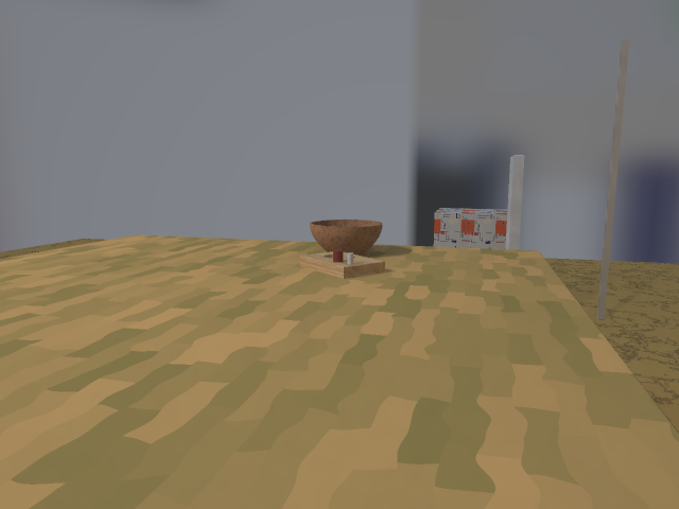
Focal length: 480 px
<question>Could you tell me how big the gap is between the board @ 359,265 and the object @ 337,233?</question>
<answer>Approx. 13 mm</answer>
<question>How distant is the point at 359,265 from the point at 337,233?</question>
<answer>Approx. 96 mm</answer>
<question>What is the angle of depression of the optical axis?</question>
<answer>Approx. 10 deg</answer>
